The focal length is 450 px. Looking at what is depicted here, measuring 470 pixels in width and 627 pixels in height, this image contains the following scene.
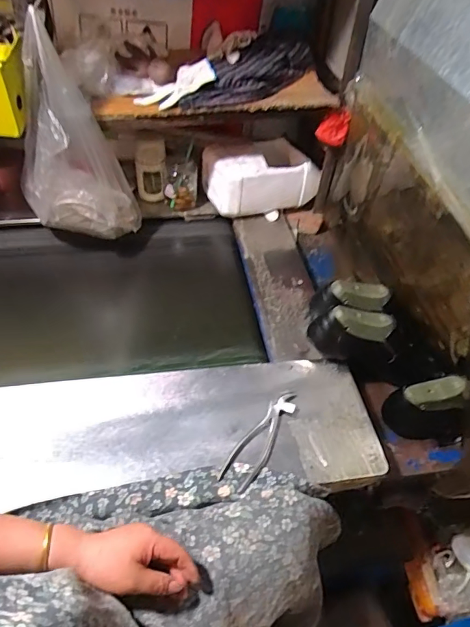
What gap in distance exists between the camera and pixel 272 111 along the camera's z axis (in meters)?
0.92

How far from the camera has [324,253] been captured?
3.656 feet

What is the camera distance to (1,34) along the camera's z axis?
2.665 ft

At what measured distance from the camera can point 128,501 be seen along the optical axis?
614 mm

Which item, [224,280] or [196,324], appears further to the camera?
[224,280]

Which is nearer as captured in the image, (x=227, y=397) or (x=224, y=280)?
(x=227, y=397)

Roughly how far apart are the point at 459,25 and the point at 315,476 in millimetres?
675

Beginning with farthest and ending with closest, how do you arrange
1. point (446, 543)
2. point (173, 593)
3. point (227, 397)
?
1. point (446, 543)
2. point (227, 397)
3. point (173, 593)

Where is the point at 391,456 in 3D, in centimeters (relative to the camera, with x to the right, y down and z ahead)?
(27.2, 24.9, 77.4)

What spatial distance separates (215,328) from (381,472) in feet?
1.29

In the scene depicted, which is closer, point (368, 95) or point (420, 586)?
point (368, 95)

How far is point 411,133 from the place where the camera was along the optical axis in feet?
2.48

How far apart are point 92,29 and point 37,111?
0.27m

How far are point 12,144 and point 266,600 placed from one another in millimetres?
1061

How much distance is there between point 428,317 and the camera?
3.143ft

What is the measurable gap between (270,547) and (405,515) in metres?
0.56

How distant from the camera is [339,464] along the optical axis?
680 mm

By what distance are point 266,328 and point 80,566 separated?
0.52 meters

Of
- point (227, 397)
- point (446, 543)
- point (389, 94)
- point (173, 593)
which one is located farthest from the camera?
point (446, 543)

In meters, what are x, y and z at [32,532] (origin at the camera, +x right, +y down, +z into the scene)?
(-0.216, 0.234, 0.474)

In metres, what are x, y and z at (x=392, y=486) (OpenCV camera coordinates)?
(0.306, 0.336, 0.859)

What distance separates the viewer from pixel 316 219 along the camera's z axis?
3.795ft

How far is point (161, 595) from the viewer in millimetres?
494
